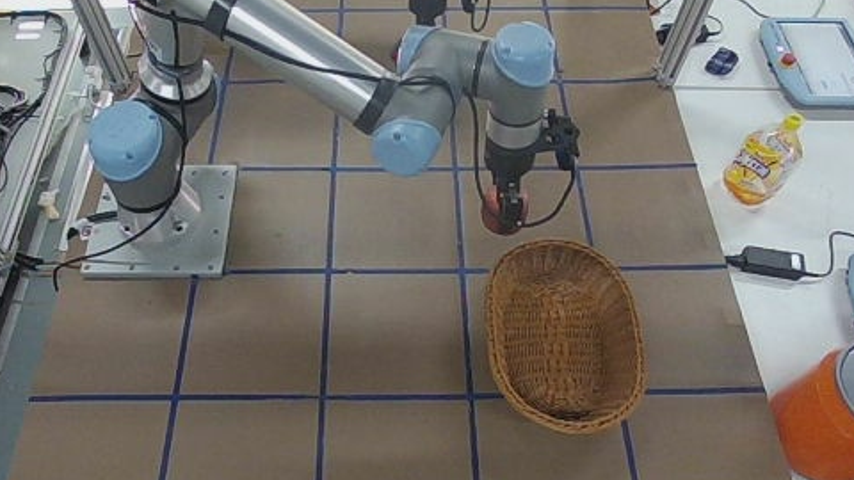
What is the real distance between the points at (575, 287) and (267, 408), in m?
0.562
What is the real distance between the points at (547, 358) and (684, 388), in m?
0.223
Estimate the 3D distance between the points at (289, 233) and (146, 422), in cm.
41.5
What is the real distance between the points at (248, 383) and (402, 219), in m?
0.419
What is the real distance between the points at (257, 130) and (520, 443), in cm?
81.2
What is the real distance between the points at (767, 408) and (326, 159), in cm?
89.7
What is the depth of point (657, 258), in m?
1.185
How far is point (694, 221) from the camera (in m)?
1.224
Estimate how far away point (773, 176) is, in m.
1.289
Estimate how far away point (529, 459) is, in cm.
100.8
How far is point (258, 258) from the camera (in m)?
1.194
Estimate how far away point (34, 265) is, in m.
2.159
